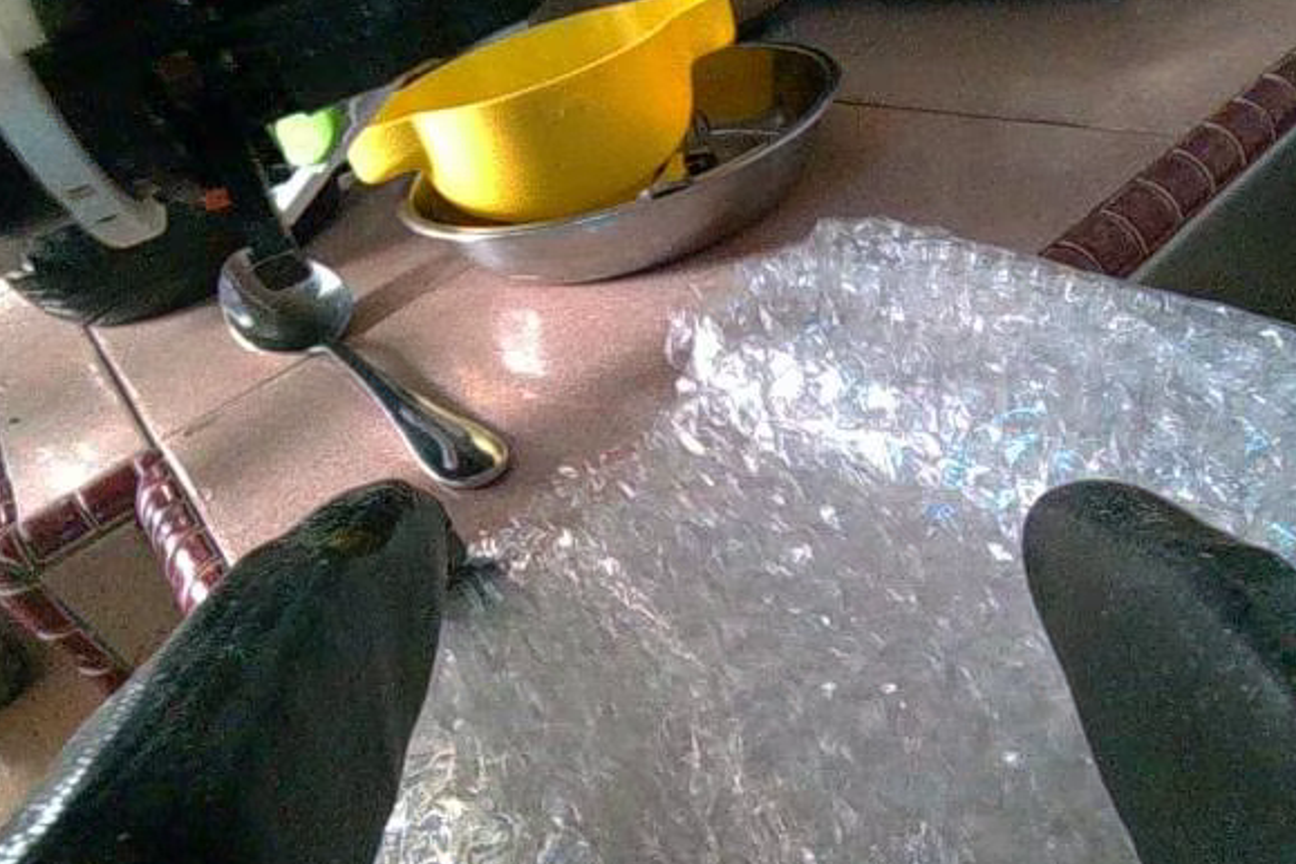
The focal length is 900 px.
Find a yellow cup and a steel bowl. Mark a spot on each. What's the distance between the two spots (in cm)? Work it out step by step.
Yellow cup: pixel (545, 126), depth: about 29.1 cm
Steel bowl: pixel (759, 92), depth: about 34.9 cm
Difference across the image: about 8.1 cm
Depth difference = 34.9 - 29.1 = 5.8 cm
Straight-line distance = sqrt(difference across the image^2 + depth difference^2) = sqrt(8.1^2 + 5.8^2) = 10.0 cm
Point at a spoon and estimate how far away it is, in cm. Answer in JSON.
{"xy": [287, 305], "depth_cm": 31.8}
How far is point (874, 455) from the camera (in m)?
0.15
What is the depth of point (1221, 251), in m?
0.27
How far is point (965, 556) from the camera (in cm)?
13.2
